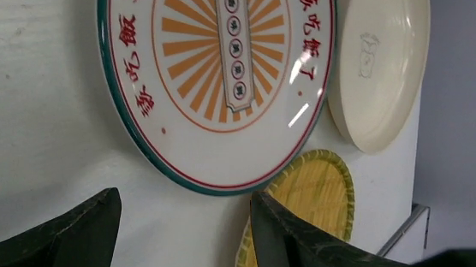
gripper lateral delta to the cream plate at [382, 45]	right by 20.4 cm
fingertip plane to the cream plate at [382, 45]	24.1 cm
